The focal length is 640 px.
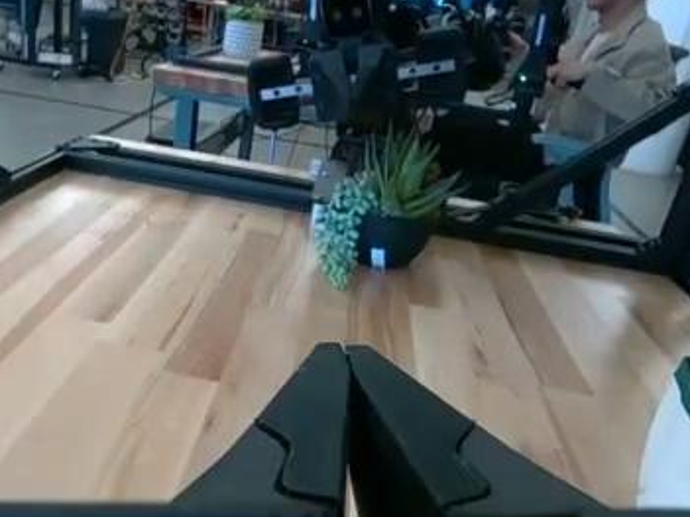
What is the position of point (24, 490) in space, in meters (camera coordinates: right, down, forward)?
(-0.161, 0.116, 0.302)

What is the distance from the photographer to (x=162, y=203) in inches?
28.70

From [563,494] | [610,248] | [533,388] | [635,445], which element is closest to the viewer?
[563,494]

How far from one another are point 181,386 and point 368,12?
36.1 centimetres

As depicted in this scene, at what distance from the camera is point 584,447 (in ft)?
1.41

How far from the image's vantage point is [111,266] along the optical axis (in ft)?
1.80

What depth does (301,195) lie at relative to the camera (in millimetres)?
794

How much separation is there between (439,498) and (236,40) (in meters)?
2.38

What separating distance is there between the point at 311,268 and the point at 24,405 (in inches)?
12.46

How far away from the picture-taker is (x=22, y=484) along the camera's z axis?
1.000ft

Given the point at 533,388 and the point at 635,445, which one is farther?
the point at 533,388

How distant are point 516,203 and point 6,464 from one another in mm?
631

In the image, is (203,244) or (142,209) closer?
(203,244)

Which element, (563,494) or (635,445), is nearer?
(563,494)

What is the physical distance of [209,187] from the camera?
788 millimetres

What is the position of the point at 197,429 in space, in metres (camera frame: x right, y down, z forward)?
(-0.088, 0.102, 0.371)

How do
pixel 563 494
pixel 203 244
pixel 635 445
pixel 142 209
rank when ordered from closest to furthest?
pixel 563 494 → pixel 635 445 → pixel 203 244 → pixel 142 209

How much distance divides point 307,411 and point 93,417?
0.33 m

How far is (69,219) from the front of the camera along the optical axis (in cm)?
63.3

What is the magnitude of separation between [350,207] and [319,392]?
0.54 m

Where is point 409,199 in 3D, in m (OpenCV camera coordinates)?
(0.060, -0.056, 0.616)

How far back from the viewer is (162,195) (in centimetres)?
75.2

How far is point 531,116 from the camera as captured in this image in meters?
2.16
